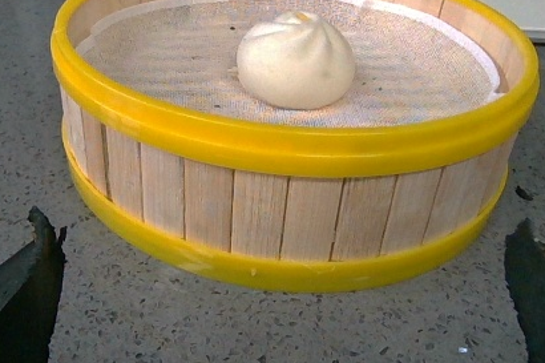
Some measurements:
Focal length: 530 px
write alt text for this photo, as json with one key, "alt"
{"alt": "a single white bun in a round wooden steamer with yellow rims, on a speckled grey surface"}
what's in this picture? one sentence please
a pale pleated bun sits on a mesh liner inside a round slatted basket with yellow bands, with dark gripper tips at the lower edges of the view.
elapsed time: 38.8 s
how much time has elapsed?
38.8 s
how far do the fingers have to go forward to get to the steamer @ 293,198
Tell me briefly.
6.0 centimeters or so.
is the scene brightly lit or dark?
brightly lit
